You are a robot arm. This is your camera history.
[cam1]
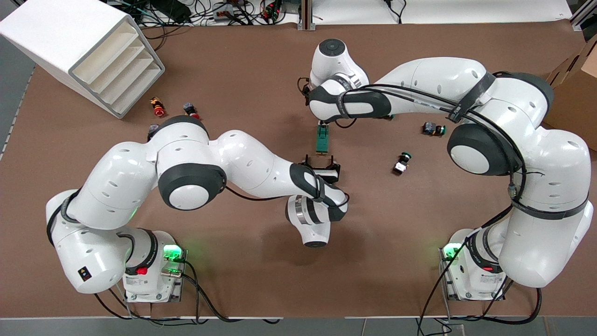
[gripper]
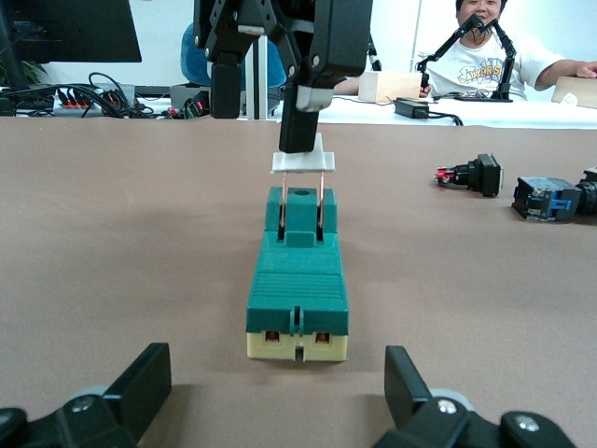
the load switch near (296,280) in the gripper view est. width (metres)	0.042
